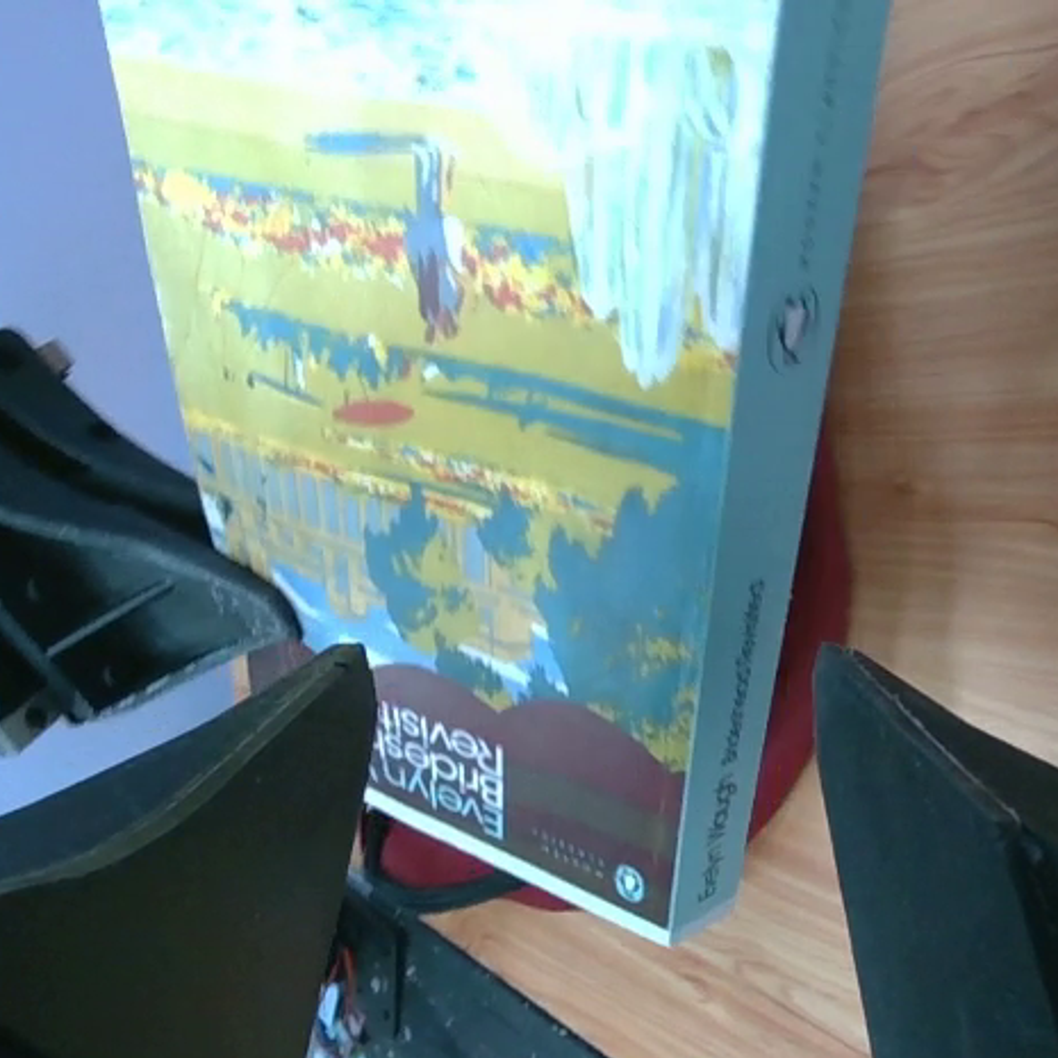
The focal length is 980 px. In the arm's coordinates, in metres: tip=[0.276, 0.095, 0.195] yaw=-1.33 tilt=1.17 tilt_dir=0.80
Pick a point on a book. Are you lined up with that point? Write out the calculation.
Book: at (499, 203)
Spot straight below the gripper: (690, 647)
Gap right in the picture ≈ -0.002 m
Gap up in the picture ≈ 0.070 m
Picture right, in the arm's axes = (cos(yaw), sin(yaw)) = (cos(-1.33), sin(-1.33)) = (0.238, -0.971)
Picture up, in the arm's axes = (-sin(yaw), cos(yaw)) = (0.971, 0.238)
Move = gap right × picture right + gap up × picture up = -0.002 × (0.238, -0.971) + 0.070 × (0.971, 0.238) = (0.067, 0.019) m
New position = tip + move = (0.276, 0.095) + (0.067, 0.019) = (0.343, 0.114) m
Length of the move = √(0.067² + 0.019²) = 0.070 m
Lined up (within 0.02 m)? 0.070 ≥ 0.02, so no
